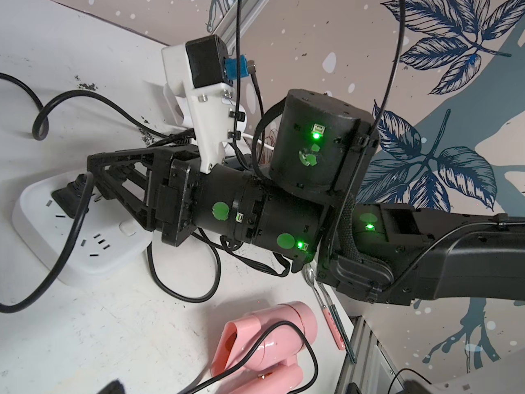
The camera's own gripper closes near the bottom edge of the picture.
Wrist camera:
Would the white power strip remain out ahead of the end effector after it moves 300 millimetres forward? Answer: No
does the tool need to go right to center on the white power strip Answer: No
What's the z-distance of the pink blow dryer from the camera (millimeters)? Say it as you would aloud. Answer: Three hundred forty-one millimetres
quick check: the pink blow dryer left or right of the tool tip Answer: Right
